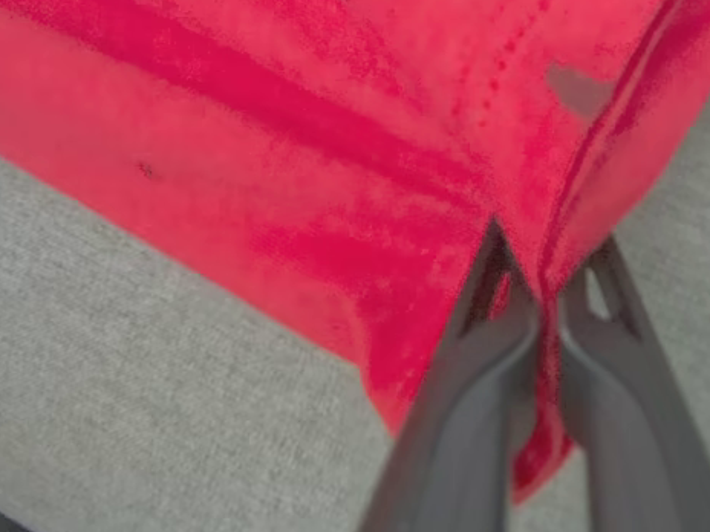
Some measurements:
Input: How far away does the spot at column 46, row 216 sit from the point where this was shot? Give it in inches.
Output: 7.5 in.
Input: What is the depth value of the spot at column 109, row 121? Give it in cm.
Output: 17.3 cm.
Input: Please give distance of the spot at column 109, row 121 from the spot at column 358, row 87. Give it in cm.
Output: 5.7 cm.
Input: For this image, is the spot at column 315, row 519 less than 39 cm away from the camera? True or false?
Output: True.
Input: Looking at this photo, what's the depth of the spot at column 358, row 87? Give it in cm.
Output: 14.9 cm.
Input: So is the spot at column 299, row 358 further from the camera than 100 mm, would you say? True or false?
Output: True.
